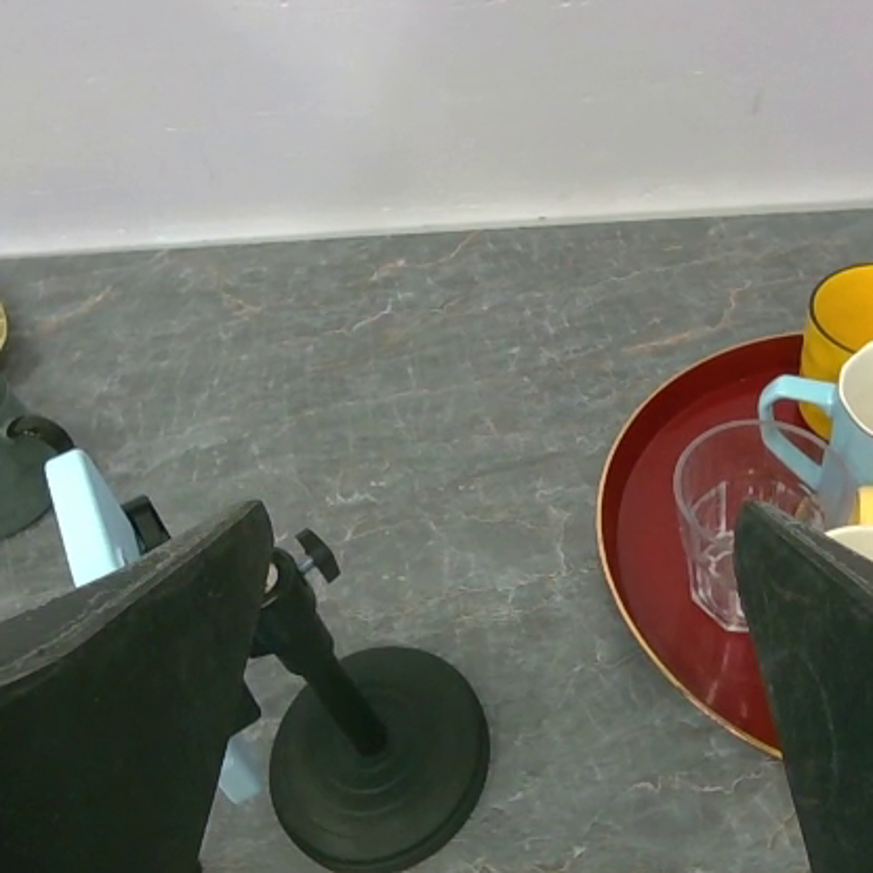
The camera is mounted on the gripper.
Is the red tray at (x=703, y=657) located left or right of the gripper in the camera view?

right

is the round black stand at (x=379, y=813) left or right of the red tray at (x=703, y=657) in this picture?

left

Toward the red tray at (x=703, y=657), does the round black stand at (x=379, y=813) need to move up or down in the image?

up

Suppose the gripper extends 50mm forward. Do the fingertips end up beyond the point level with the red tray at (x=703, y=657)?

No.

